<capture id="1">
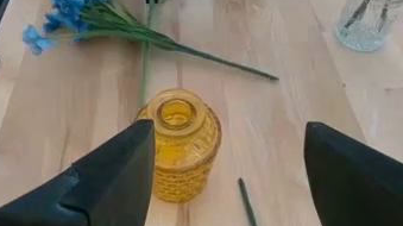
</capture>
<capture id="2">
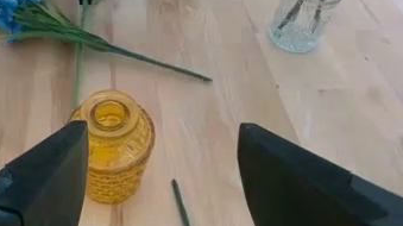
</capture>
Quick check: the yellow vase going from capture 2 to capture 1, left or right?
right
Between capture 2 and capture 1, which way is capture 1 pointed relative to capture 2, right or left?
left
